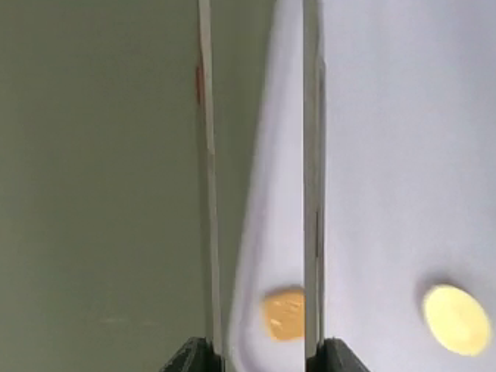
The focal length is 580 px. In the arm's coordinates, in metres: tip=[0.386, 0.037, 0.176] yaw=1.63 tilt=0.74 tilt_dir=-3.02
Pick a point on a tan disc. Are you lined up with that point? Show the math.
Tan disc: pixel (456, 321)
Spot straight below the gripper: (287, 271)
Offset right in the picture ≈ 0.087 m
Offset up in the picture ≈ -0.023 m
Picture right, in the arm's axes = (cos(yaw), sin(yaw)) = (cos(1.63), sin(1.63)) = (-0.059, 0.998)
Picture up, in the arm's axes = (-sin(yaw), cos(yaw)) = (-0.998, -0.059)
Move = offset right · picture right + offset up · picture up = 0.087 · (-0.059, 0.998) + (-0.023) · (-0.998, -0.059) = (0.018, 0.088) m
Goal = tip + move = (0.386, 0.037) + (0.018, 0.088) = (0.404, 0.125) m
Distance to move = √(0.018² + 0.088²) = 0.090 m
Lined up (within 0.02 m)? 0.090 ≥ 0.02, so no
